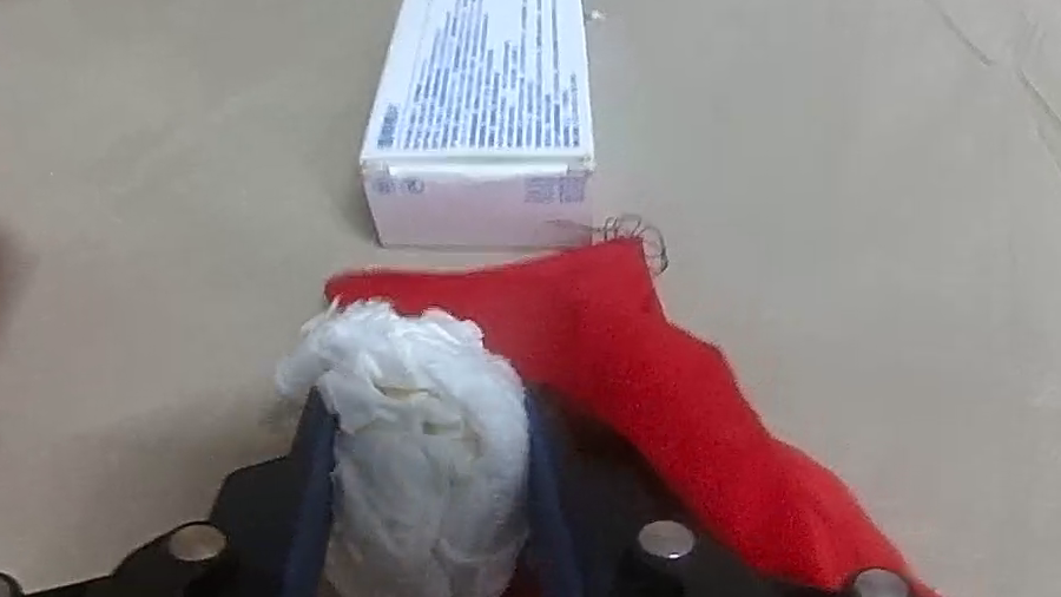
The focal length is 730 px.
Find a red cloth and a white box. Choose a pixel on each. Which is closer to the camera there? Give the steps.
Red cloth: pixel (711, 430), depth ≈ 10.8 cm
White box: pixel (488, 87), depth ≈ 18.0 cm
Depths: 10.8 < 18.0
Closer: red cloth
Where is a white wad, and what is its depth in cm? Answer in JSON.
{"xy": [422, 478], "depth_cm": 10.3}
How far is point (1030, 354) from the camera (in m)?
0.14
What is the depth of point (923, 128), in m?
0.20
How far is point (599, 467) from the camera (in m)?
0.09
